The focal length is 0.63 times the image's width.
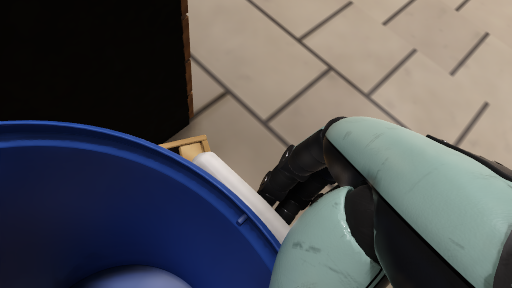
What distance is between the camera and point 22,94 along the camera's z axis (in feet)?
1.510

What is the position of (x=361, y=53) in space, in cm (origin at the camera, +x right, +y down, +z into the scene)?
(37.4, -32.1, 115.7)

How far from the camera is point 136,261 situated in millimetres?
359

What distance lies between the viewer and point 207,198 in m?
0.164

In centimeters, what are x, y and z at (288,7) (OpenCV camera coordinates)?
(12.1, -50.6, 121.0)

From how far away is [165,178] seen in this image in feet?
0.562

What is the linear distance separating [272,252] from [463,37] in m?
1.455

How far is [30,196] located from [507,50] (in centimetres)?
160.5

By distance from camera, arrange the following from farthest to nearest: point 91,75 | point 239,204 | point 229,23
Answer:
point 229,23
point 91,75
point 239,204

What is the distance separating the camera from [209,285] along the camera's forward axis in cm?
29.2

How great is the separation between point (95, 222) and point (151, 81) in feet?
1.493

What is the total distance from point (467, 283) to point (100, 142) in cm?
16.3

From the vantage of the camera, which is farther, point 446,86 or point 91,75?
point 446,86

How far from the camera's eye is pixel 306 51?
44.27 inches

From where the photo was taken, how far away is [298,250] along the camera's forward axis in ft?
0.299

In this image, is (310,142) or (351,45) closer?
(310,142)

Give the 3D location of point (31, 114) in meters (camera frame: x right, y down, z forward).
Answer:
(-0.342, -0.045, 0.496)

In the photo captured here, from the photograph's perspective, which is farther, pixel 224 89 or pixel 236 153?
pixel 224 89

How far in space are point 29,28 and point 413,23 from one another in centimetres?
128.6

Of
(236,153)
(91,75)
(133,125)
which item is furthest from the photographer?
(236,153)

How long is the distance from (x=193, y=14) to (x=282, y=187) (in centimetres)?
107.6

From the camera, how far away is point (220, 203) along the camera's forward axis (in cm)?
16.3

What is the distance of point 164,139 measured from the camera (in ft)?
2.908
